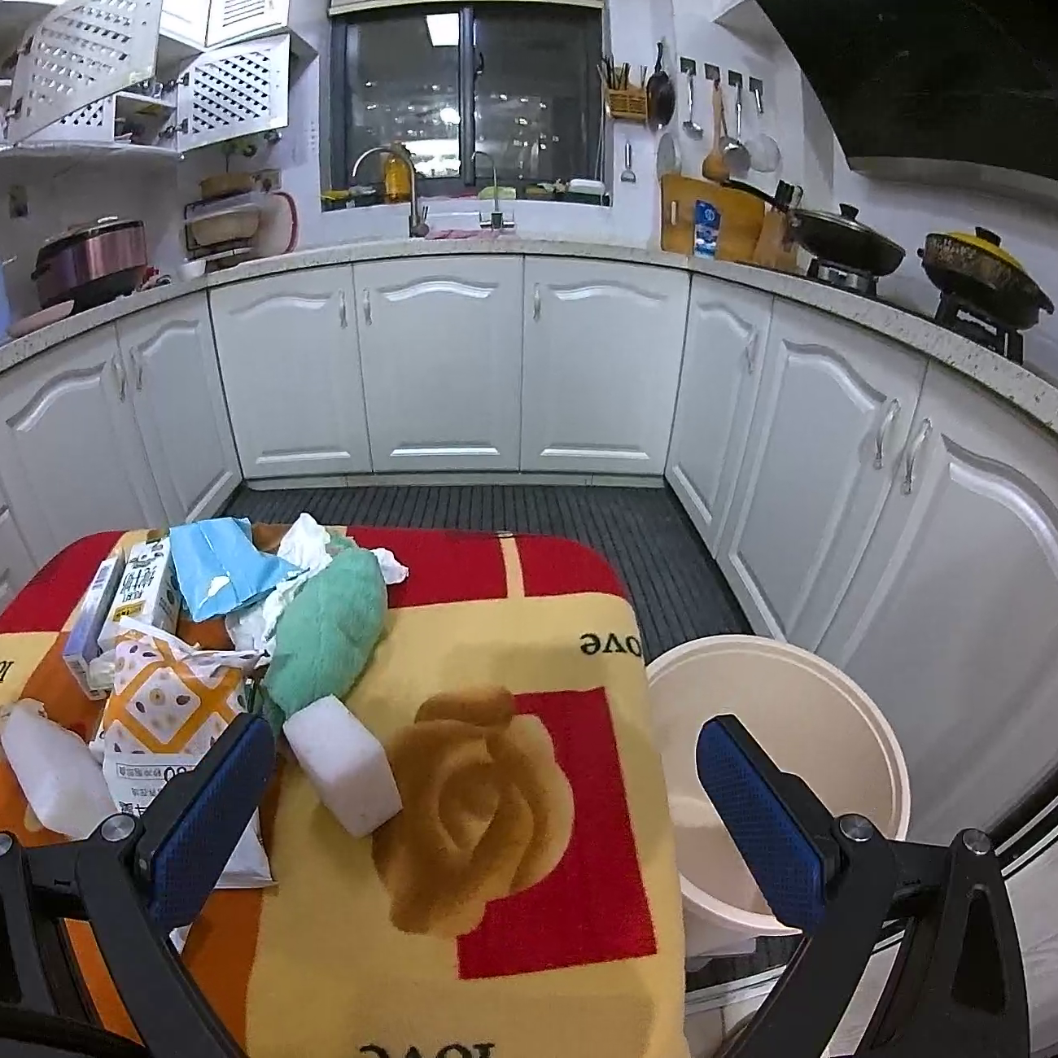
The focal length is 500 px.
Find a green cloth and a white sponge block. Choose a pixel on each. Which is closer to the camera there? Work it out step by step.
Green cloth: at (331, 626), depth: about 26.6 cm
White sponge block: at (344, 762), depth: about 18.6 cm
Compare the depths: 18.6 < 26.6
Answer: white sponge block
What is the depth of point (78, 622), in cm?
26.4
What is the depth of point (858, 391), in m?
0.56
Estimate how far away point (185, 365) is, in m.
1.11
